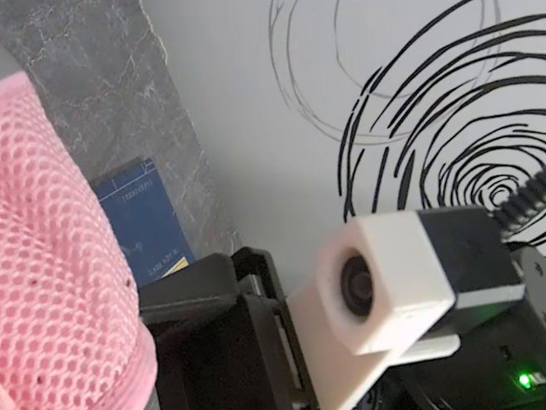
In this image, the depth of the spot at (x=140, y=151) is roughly 493 mm.
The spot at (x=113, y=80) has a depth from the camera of 485 mm.
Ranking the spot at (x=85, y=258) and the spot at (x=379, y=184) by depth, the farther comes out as the spot at (x=379, y=184).
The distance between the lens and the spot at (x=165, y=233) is 475 mm.
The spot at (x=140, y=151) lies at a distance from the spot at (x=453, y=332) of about 363 mm.
